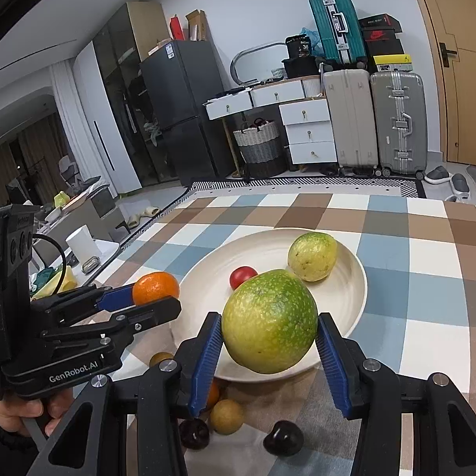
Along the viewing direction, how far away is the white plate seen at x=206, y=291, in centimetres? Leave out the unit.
29.6
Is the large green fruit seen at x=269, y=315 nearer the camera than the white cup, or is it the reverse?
large green fruit
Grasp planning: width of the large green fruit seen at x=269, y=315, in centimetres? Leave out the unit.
4.9
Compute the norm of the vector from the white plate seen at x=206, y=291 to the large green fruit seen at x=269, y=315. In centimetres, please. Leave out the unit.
20.7
